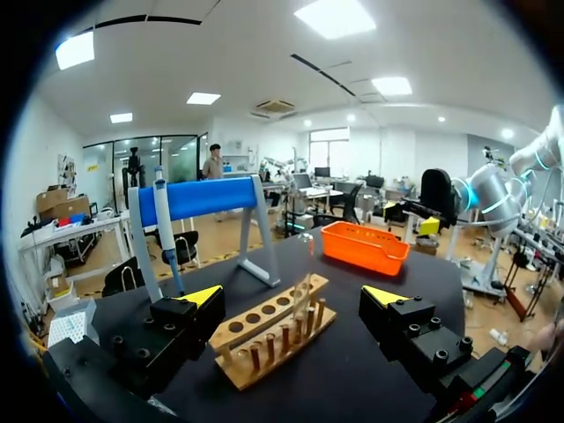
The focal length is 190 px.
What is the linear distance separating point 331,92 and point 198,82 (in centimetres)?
247.0

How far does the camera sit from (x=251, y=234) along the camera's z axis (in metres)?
3.00

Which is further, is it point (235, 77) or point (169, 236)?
point (235, 77)

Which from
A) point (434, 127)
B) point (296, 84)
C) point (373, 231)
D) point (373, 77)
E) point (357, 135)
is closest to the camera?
point (373, 231)

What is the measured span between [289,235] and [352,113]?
3411 millimetres

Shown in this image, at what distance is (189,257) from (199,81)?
2858mm

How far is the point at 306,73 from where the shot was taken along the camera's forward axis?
2273 millimetres

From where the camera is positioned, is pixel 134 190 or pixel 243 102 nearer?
pixel 134 190

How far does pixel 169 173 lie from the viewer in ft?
15.51

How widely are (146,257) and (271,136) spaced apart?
5.79 m

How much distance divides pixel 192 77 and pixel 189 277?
3.12 metres

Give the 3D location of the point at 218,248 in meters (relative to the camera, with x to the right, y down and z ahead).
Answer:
(-1.042, 0.402, 2.511)

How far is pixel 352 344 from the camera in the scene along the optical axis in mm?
273

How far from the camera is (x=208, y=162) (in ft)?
11.03

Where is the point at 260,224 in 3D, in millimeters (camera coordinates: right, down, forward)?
(-73, 8, 440)

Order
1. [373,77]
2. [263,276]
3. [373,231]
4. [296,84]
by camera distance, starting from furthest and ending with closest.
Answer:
[296,84] > [373,77] > [373,231] > [263,276]

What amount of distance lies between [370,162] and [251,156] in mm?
3453

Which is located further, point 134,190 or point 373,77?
point 373,77

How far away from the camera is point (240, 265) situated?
550mm

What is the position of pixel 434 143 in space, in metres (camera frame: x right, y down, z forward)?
(3.719, -2.024, 3.516)

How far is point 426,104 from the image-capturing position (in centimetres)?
236.9

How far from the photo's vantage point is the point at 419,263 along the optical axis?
0.55m

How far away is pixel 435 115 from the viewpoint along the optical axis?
8.752 feet
